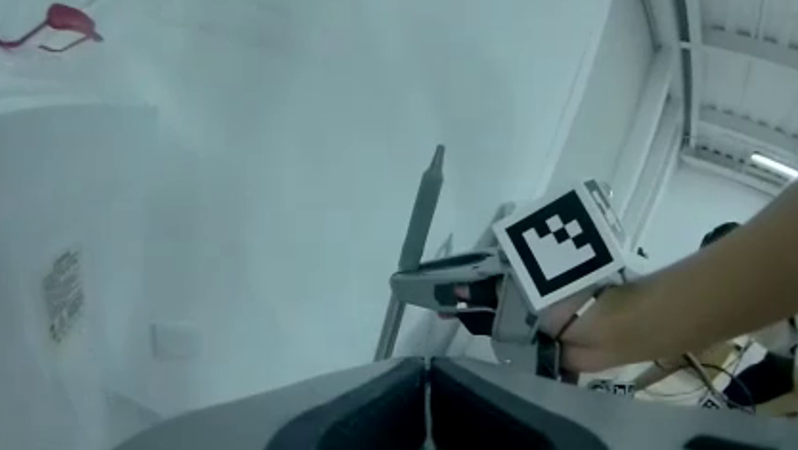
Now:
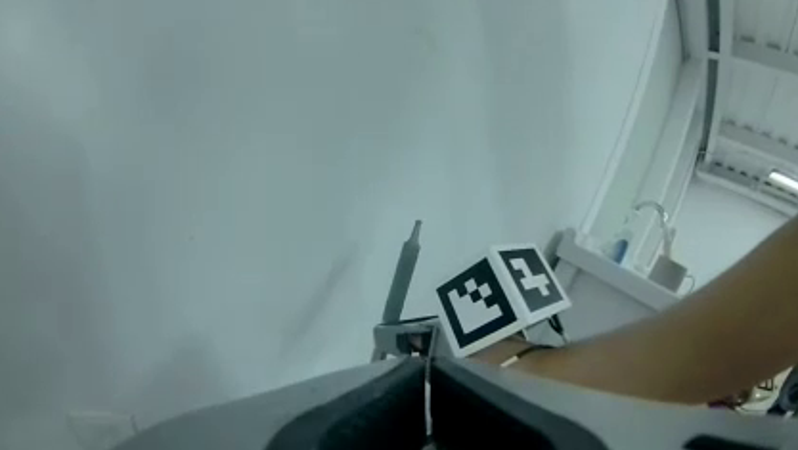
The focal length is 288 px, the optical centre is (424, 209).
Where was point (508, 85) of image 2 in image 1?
[438, 102]
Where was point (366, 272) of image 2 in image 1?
[351, 222]
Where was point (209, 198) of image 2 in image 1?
[265, 177]
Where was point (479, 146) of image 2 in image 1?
[420, 143]
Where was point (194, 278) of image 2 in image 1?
[253, 222]
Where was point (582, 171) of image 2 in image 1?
[519, 156]
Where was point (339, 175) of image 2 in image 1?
[332, 163]
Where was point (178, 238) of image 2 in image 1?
[247, 198]
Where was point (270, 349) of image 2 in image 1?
[293, 270]
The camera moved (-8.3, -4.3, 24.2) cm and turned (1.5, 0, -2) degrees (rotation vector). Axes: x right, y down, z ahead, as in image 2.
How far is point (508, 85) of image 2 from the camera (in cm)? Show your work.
Match in image 1: (438, 102)
Lens distortion: too large to triangulate
Estimated depth ~ 39.6 cm
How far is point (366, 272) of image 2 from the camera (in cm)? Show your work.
Match in image 1: (351, 222)
Lens distortion: small
Without the rotation = (351, 222) rotated by (-1.5, 0, 2) degrees = (350, 227)
Disparity in y = 227 - 272 = -45 px
Pixels from centre = 227 - 209 = 18 px
Depth = (focal length * move down - pixels from centre * move ahead) / disparity = (288 * (-4.3) - 18 * 24.2) / (-45) = (-1238.4 - 435.6) / (-45) = -1674 / (-45) = 37.2 cm
